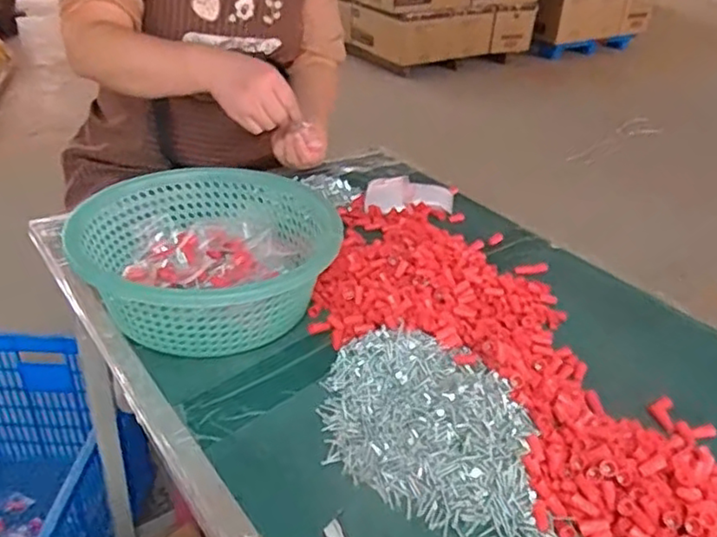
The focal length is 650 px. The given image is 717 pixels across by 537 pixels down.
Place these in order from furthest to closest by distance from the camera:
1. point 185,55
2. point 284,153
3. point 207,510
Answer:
1. point 284,153
2. point 185,55
3. point 207,510

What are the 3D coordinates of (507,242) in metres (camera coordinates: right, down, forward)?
(0.210, -0.037, 0.912)

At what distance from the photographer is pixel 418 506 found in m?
0.508

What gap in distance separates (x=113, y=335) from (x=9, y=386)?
3.140 ft

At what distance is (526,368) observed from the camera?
624 millimetres

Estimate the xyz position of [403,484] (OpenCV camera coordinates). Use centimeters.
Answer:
(3.6, 17.4, 52.1)

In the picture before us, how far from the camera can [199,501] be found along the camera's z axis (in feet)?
1.667

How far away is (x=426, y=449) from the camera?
21.24 inches

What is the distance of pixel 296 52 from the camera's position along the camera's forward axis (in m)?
1.194

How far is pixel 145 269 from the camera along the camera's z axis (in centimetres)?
72.8

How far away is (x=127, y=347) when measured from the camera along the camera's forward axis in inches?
25.42

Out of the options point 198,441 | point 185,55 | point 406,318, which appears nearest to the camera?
point 198,441

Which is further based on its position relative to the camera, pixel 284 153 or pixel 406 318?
pixel 284 153

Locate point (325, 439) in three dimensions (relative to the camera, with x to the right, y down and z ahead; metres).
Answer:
(-0.029, 0.149, 0.563)

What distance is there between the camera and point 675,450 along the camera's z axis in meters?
0.545

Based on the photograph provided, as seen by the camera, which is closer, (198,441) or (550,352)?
(198,441)

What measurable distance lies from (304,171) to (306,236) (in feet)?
1.043

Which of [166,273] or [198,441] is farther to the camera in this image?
[166,273]

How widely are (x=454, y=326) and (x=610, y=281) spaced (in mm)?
273

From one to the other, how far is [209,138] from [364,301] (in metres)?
0.531

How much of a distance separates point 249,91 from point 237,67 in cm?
4.7

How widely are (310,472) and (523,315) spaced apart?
1.012 ft

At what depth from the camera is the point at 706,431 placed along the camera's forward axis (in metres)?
0.593
